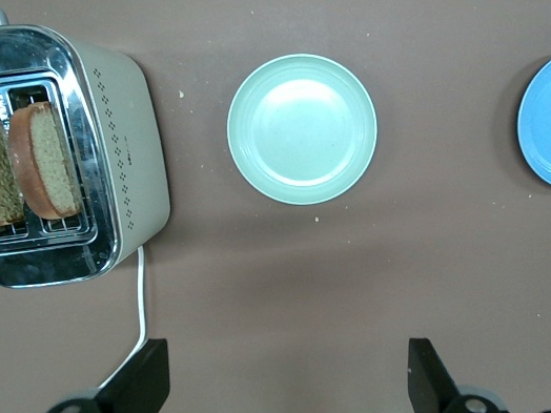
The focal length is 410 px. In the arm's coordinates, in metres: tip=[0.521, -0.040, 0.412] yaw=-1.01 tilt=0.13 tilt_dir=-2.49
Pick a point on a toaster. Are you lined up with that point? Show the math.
Toaster: at (28, 63)
Going straight down, the gripper lands at: (304, 175)
Offset right in the picture ≈ -0.243 m
Offset up in the picture ≈ 0.138 m
Picture right, in the arm's axes = (cos(yaw), sin(yaw)) = (cos(-1.01), sin(-1.01)) = (0.532, -0.847)
Picture up, in the arm's axes = (-sin(yaw), cos(yaw)) = (0.847, 0.532)
Move = offset right × picture right + offset up × picture up = -0.243 × (0.532, -0.847) + 0.138 × (0.847, 0.532) = (-0.012, 0.279) m
New position = tip + move = (0.521, -0.040) + (-0.012, 0.279) = (0.509, 0.239) m
Distance to move = √((-0.012)² + 0.279²) = 0.279 m
Lined up (within 0.02 m)? 0.279 ≥ 0.02, so no
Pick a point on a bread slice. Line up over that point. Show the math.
Bread slice: at (40, 158)
Going straight down, the gripper lands at: (304, 175)
Offset right in the picture ≈ -0.222 m
Offset up in the picture ≈ 0.057 m
Picture right, in the arm's axes = (cos(yaw), sin(yaw)) = (cos(-1.01), sin(-1.01)) = (0.532, -0.847)
Picture up, in the arm's axes = (-sin(yaw), cos(yaw)) = (0.847, 0.532)
Move = offset right × picture right + offset up × picture up = -0.222 × (0.532, -0.847) + 0.057 × (0.847, 0.532) = (-0.070, 0.218) m
New position = tip + move = (0.521, -0.040) + (-0.070, 0.218) = (0.451, 0.178) m
Distance to move = √((-0.070)² + 0.218²) = 0.229 m
Lined up before the move (within 0.02 m)? 0.229 ≥ 0.02, so no
